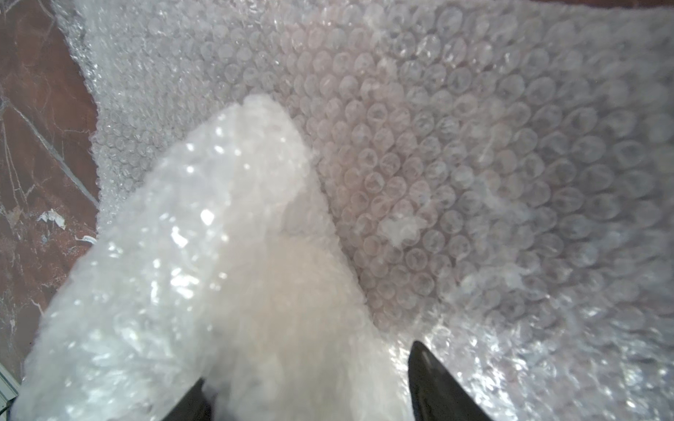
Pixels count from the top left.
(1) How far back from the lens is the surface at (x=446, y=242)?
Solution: 12.1 centimetres
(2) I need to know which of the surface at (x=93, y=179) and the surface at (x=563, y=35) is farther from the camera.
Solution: The surface at (x=93, y=179)
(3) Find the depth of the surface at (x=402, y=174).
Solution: 12.3 centimetres
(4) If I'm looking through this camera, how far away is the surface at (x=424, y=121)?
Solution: 11.8 centimetres
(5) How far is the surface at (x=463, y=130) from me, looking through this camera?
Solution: 11.3 centimetres
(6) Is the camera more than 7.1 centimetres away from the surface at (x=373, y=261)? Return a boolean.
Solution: True
